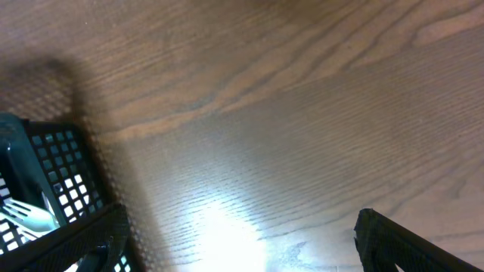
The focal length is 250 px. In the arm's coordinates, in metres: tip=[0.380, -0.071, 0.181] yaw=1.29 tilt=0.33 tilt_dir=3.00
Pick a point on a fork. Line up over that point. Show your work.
Fork: pixel (35, 221)
Spot straight below the gripper: (248, 148)
Offset right in the image ≈ -0.246 m
Offset up in the image ≈ -0.089 m
Image right, in the arm's axes = (cos(yaw), sin(yaw)) = (cos(1.29), sin(1.29)) = (0.277, 0.961)
Image up, in the arm's axes = (-sin(yaw), cos(yaw)) = (-0.961, 0.277)
Move = offset right × image right + offset up × image up = -0.246 × (0.277, 0.961) + (-0.089) × (-0.961, 0.277) = (0.017, -0.261) m
Target = tip + move = (0.380, -0.071) + (0.017, -0.261) = (0.397, -0.332) m
Length of the move = √(0.017² + (-0.261)²) = 0.262 m
Lined up already (within 0.02 m)? 0.262 ≥ 0.02, so no
